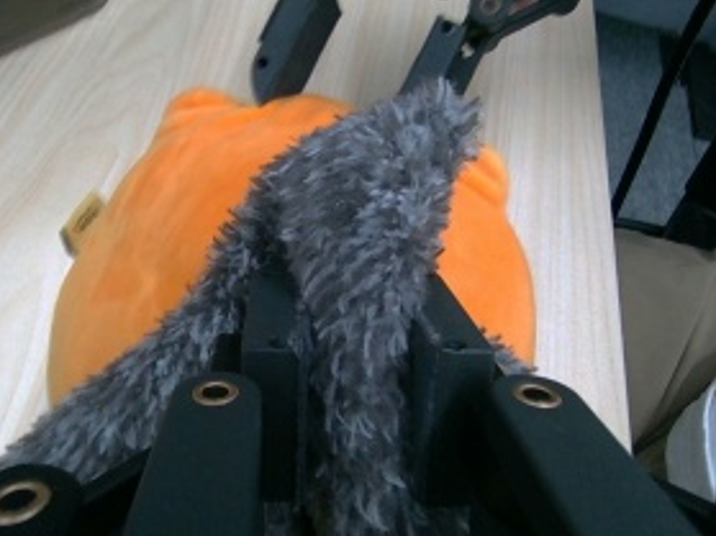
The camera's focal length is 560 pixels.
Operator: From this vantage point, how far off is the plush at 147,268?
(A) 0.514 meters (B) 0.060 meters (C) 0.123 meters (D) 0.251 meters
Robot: C
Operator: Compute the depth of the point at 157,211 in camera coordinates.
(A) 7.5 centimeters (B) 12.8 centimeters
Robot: B
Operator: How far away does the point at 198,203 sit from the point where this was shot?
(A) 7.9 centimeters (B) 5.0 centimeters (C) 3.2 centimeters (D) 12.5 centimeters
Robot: D
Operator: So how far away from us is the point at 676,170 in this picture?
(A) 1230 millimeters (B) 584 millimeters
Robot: A
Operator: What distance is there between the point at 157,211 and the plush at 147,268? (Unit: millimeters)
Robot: 14 millimeters
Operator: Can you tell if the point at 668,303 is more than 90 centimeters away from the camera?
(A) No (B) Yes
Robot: A
